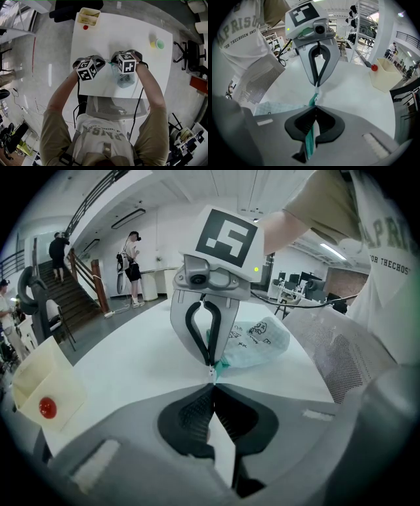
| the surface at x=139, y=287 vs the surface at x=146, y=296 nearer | The surface at x=146, y=296. |
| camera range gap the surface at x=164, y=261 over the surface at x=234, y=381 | 189.9 cm. |
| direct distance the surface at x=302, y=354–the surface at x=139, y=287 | 374.0 cm. |
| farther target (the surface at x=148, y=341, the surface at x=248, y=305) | The surface at x=248, y=305. |
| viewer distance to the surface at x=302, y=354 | 20.8 cm. |
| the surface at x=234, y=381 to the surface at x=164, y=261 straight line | 301.9 cm. |
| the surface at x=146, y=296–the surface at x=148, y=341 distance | 266.0 cm. |
